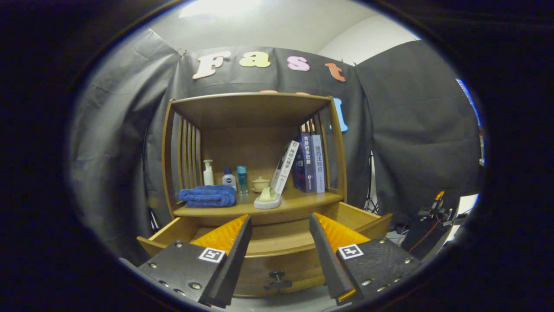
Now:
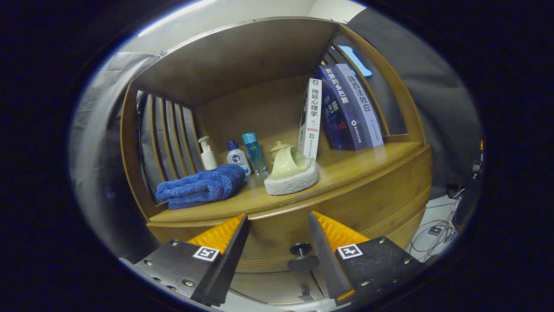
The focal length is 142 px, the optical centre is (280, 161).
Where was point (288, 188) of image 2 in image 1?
[265, 206]
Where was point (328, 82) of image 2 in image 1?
[302, 147]
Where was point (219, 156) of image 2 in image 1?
[214, 175]
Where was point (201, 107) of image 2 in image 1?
[208, 132]
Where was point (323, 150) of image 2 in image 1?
[289, 186]
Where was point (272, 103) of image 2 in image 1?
[261, 145]
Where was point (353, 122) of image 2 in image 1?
[309, 176]
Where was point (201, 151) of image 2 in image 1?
[203, 168]
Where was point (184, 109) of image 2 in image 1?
[197, 131]
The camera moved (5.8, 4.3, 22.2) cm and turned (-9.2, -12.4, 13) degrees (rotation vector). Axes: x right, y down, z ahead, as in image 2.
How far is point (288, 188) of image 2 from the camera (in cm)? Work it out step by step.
Match in image 1: (265, 206)
Lens distortion: too large to triangulate
Estimated depth ≈ 17.0 cm
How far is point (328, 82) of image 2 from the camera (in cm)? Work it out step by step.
Match in image 1: (302, 147)
Lens distortion: too large to triangulate
Estimated depth ≈ 28.5 cm
